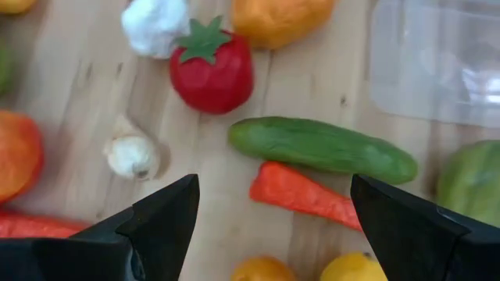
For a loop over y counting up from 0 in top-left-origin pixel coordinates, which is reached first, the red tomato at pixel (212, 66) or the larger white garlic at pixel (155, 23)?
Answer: The larger white garlic.
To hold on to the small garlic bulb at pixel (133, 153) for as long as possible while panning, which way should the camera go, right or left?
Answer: Left.
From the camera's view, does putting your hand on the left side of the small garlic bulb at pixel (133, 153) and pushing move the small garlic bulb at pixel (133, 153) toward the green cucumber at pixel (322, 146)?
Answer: Yes.
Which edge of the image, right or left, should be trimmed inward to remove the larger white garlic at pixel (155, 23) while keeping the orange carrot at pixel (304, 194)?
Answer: Left.
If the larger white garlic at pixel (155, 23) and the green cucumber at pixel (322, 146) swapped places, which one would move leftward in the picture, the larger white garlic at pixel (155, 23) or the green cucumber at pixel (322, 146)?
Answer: The green cucumber.
